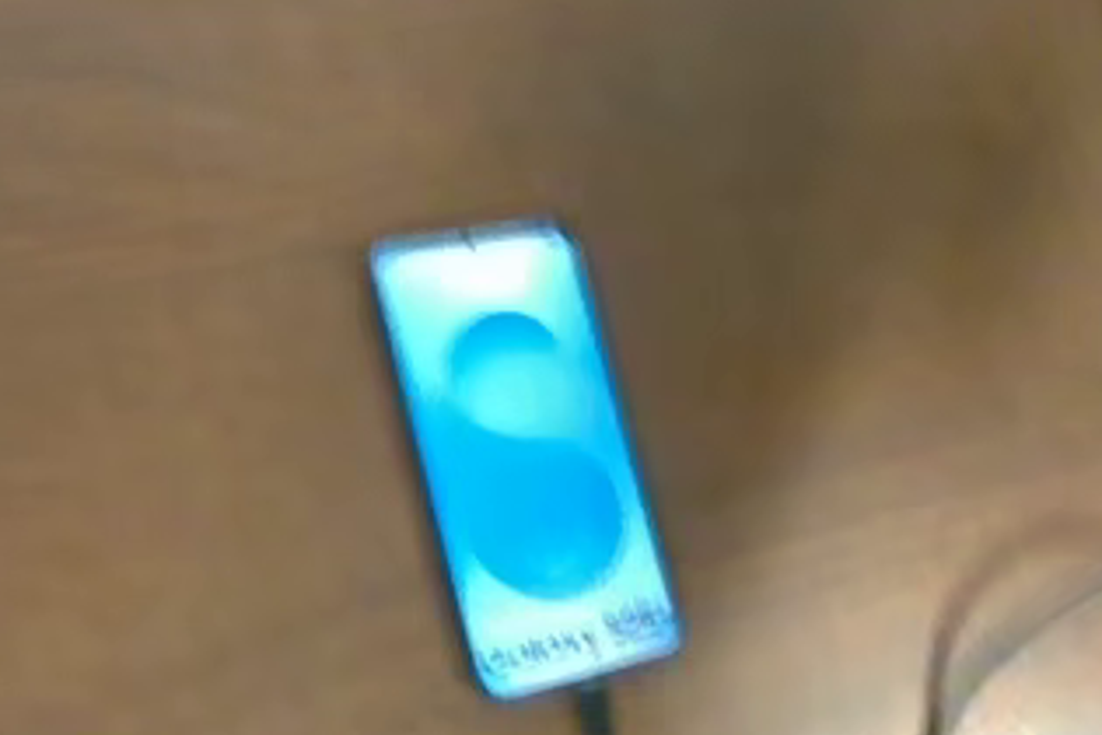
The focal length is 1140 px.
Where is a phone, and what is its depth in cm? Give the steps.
Pixel: (554, 558)
Edges: (469, 230), (584, 681)
Size in the image = √((584 - 469)² + (681 - 230)²) = 465 px
Physical size ≈ 16.3 cm
Depth = focal length × physical size / size in the image = 1140 × 16.3 / 465 = 40.0 cm
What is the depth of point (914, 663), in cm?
43.4
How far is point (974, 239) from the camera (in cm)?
48.8
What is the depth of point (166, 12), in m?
0.394
